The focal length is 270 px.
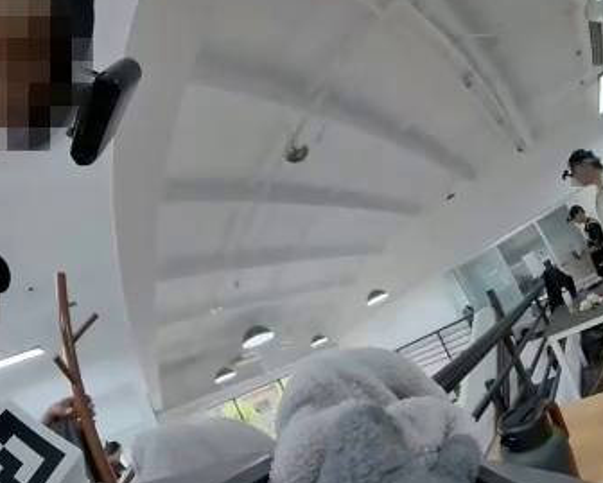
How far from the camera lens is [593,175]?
4.074 feet

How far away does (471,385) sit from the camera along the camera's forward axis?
9.024 ft

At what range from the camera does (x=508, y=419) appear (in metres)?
0.304

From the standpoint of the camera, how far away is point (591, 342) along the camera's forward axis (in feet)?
5.583

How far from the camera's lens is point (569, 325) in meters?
1.188

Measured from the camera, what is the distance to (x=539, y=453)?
0.741 feet

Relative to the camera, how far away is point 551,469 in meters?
0.200
